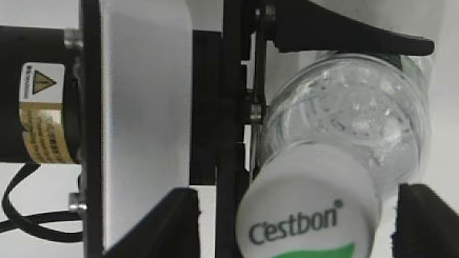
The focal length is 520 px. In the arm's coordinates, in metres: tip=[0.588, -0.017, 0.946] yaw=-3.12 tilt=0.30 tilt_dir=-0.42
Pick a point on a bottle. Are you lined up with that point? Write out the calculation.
Bottle: at (354, 119)
Where the gripper would land: (299, 223)
Gap right in the image ~ 0.005 m
Gap up in the image ~ 0.011 m
Image right, in the arm's axes = (cos(yaw), sin(yaw)) = (cos(-3.12), sin(-3.12)) = (-1.000, -0.022)
Image up, in the arm's axes = (-sin(yaw), cos(yaw)) = (0.022, -1.000)
Move = gap right * image right + gap up * image up = 0.005 * (-1.000, -0.022) + 0.011 * (0.022, -1.000) = (-0.005, -0.011) m
New position = tip + move = (0.588, -0.017) + (-0.005, -0.011) = (0.583, -0.028) m
Distance to move = sqrt((-0.005)**2 + (-0.011)**2) = 0.012 m
Lined up (within 0.02 m)? 0.012 < 0.02, so yes
